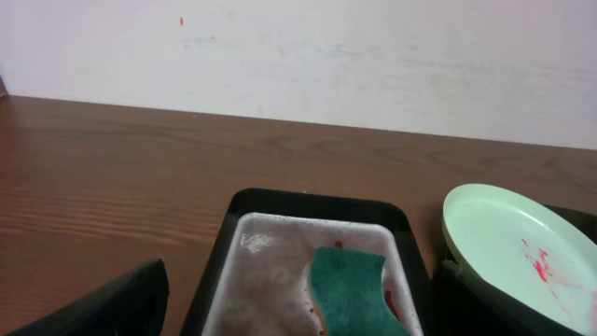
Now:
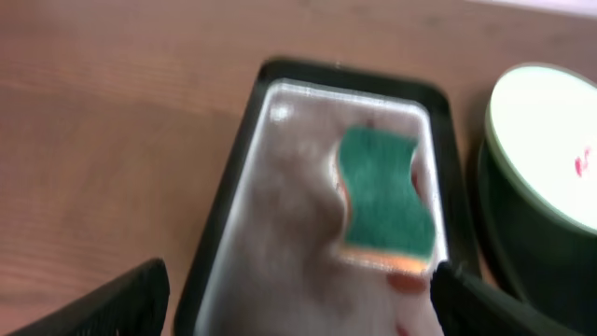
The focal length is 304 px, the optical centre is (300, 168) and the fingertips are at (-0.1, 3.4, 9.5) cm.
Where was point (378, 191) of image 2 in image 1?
[352, 313]
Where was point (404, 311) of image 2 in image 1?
out of view
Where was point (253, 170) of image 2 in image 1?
[223, 302]
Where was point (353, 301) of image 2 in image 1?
out of view
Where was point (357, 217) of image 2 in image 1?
out of view
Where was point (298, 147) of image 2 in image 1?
[269, 274]
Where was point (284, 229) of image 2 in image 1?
out of view
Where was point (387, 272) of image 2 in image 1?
out of view
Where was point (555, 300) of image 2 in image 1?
out of view
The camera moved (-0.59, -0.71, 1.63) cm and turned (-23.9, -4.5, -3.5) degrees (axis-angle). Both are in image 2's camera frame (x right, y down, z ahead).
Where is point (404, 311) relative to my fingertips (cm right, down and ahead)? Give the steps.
Match in image 1: out of view, so can't triangulate
Estimated depth ≈ 21.3 cm
Right of the camera = (x - centre x) · depth / focal length = (404 - 300) · 21.3 / 304 = 7.3 cm
Down from the camera = (y - centre y) · depth / focal length = (311 - 168) · 21.3 / 304 = 10.0 cm
Offset = (right, down, depth) - fingertips = (7.3, 10.0, 21.3) - (-0.1, 3.4, 9.5) = (7.4, 6.6, 11.8) cm
Between the fingers? no
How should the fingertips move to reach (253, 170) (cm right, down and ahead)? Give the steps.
Match in image 1: (223, 302)
Lens distortion: small
With the camera's turn undone = (223, 302) rotated by (23.9, 4.5, 3.5) degrees = (250, 163)
Parallax in y = 163 - 170 = -7 px, too small to triangulate
Estimated depth ≈ 27.0 cm
Right of the camera = (x - centre x) · depth / focal length = (253 - 300) · 27.0 / 304 = -4.2 cm
Down from the camera = (y - centre y) · depth / focal length = (170 - 168) · 27.0 / 304 = 0.2 cm
Offset = (right, down, depth) - fingertips = (-4.2, 0.2, 27.0) - (-0.1, 3.4, 9.5) = (-4.1, -3.2, 17.5) cm
Between the fingers? no
